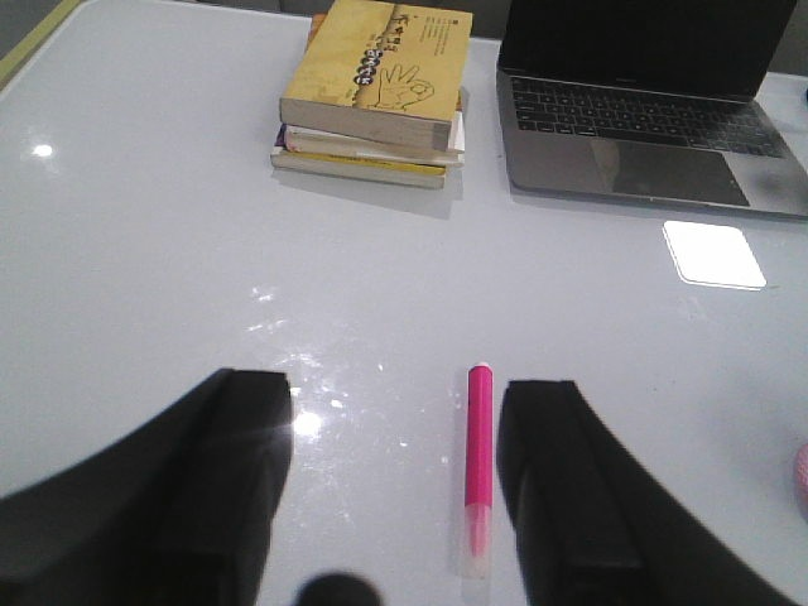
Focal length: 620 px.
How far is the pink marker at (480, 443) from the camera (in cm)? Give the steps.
True span ≈ 12.7 cm
Endpoints: (475, 577), (483, 364)
Apparent span = √((483 - 475)² + (577 - 364)²) = 213 px
Depth = focal length × true span / apparent span = 620 × 12.7 / 213 = 37.0 cm
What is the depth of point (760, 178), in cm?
60.7
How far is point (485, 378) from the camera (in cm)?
40.1
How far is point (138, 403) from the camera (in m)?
0.380
